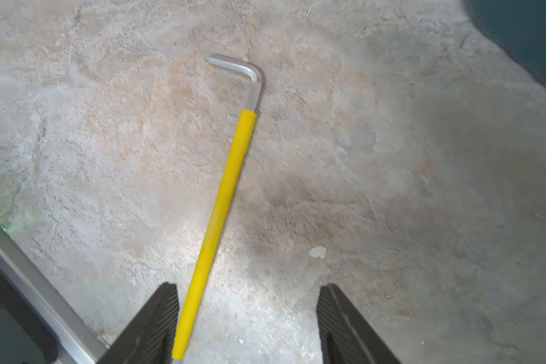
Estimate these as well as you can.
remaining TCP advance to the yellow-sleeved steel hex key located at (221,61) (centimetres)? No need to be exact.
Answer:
11 centimetres
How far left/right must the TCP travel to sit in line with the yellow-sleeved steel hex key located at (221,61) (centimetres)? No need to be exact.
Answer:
2 centimetres left
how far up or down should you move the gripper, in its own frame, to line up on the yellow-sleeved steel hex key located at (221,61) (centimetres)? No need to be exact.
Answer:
6 centimetres up
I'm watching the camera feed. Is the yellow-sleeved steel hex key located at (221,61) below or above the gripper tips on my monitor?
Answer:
above
